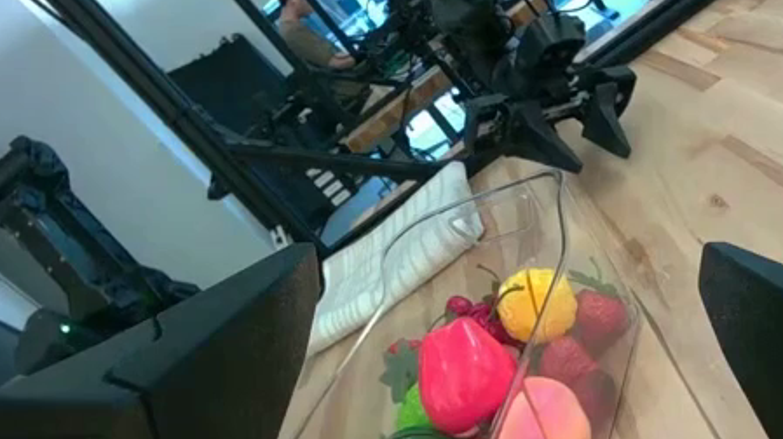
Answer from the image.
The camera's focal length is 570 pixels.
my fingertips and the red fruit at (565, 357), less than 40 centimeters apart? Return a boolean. true
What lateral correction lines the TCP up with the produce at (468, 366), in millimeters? Best guess: 13 millimeters to the left.
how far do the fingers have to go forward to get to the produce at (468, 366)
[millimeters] Around 153 millimeters to go.
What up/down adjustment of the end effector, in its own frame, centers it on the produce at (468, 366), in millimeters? It's 152 millimeters down.
